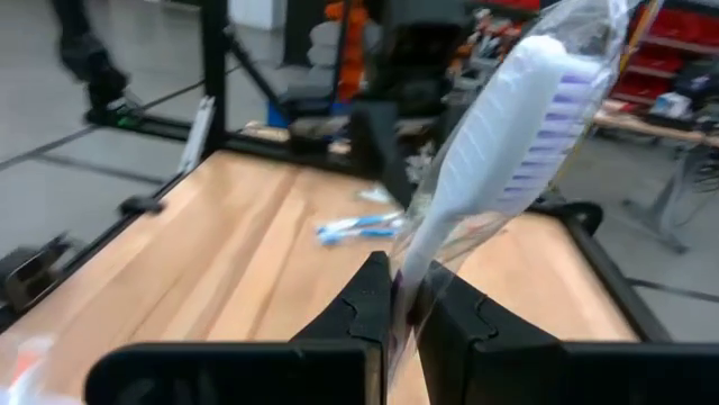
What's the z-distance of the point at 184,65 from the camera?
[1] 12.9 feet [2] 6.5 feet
1
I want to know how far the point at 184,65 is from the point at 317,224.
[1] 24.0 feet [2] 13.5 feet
2
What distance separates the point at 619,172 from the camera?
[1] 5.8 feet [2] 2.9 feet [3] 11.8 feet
3
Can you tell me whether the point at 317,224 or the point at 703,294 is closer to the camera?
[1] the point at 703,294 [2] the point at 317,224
2
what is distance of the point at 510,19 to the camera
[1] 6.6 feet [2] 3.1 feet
1
